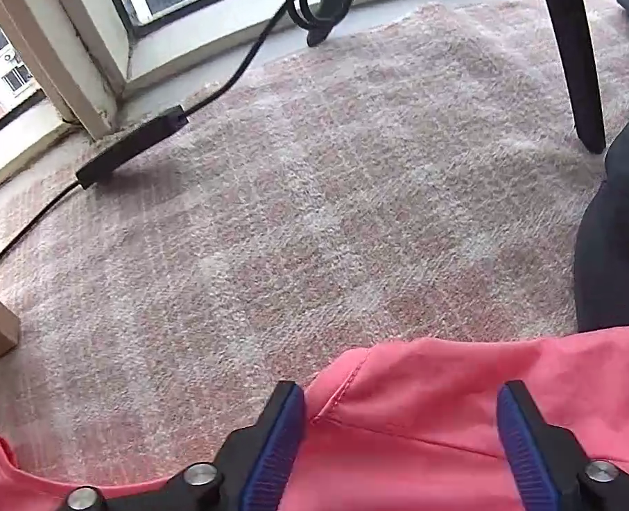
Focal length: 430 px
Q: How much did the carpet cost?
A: I can't tell the carpet's price from a photo.
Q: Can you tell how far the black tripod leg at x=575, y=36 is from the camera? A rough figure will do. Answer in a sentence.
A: The camera sees the black tripod leg at x=575, y=36 at a depth of 13 cm.
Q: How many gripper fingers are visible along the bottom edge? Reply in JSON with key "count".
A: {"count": 2}
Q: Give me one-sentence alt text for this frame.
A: A gripper's two blue-padded fingers over pink fabric, with a faded plaid-patterned carpet, a black cable and a window frame beyond.
